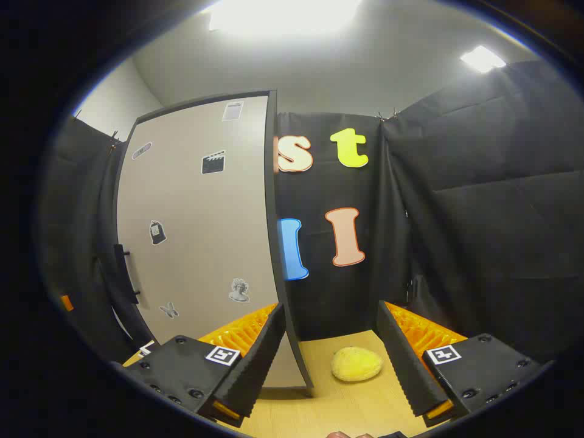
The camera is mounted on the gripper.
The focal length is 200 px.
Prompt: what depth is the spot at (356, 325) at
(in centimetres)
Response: Approximately 94.2 cm

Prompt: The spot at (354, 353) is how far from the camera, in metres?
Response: Approximately 0.487 m

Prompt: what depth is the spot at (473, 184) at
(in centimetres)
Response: Approximately 41.8 cm

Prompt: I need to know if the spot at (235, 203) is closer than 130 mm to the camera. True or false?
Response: False

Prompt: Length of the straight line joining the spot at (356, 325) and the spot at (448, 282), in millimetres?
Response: Approximately 663 mm

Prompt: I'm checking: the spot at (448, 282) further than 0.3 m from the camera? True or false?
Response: True

